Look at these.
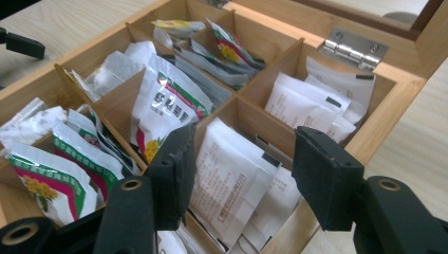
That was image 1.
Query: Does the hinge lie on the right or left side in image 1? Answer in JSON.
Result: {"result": "right"}
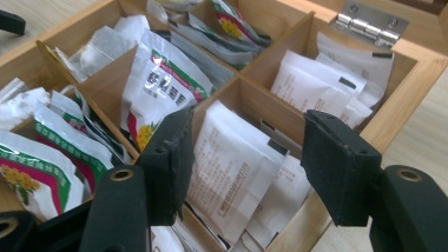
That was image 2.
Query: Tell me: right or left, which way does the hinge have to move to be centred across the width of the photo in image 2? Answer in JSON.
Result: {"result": "left"}
